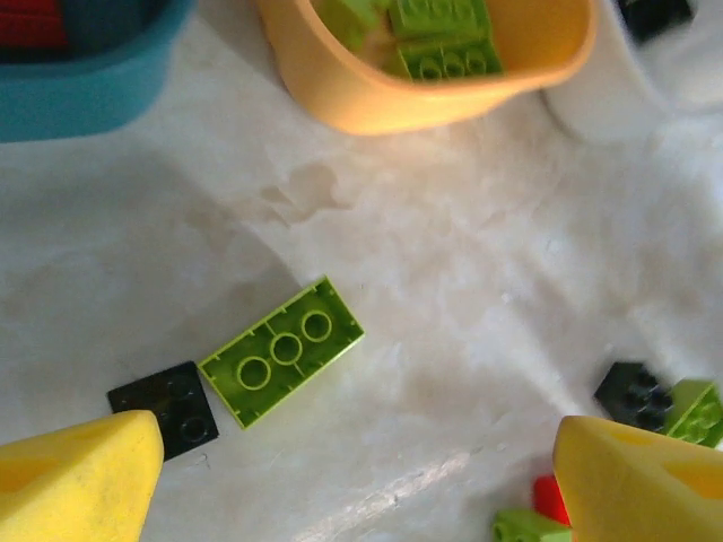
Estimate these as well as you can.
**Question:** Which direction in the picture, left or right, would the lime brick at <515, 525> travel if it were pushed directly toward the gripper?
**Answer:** Left

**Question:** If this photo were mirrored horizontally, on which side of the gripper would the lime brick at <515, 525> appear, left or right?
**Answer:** Left

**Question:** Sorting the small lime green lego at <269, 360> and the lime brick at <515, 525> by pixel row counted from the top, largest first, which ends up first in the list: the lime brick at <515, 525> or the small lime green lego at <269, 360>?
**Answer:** The lime brick

